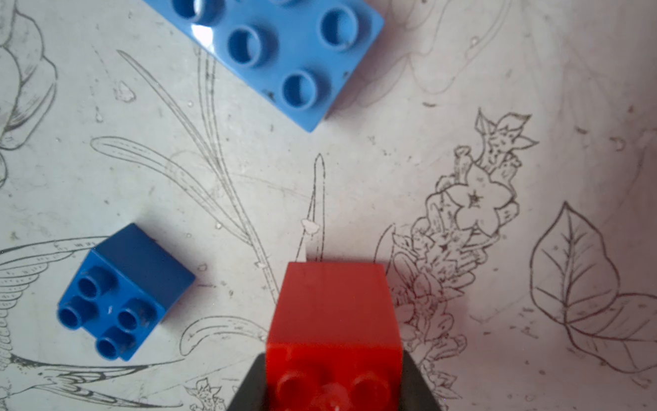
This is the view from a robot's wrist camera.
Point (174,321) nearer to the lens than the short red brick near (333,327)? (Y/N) N
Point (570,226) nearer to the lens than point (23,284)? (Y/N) Y
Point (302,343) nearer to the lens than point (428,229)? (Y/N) Y
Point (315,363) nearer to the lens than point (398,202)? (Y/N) Y
